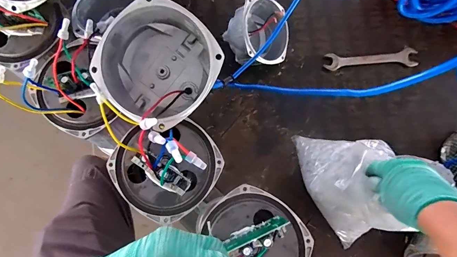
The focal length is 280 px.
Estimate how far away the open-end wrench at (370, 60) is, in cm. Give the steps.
Edges: (323, 58), (417, 53)
Actual size across the view: about 21.5 cm
Apparent size = sqrt((417 - 323)^2 + (58 - 53)^2) = 94 px
Depth = focal length * actual size / apparent size = 280 * 21.5 / 94 = 64.0 cm
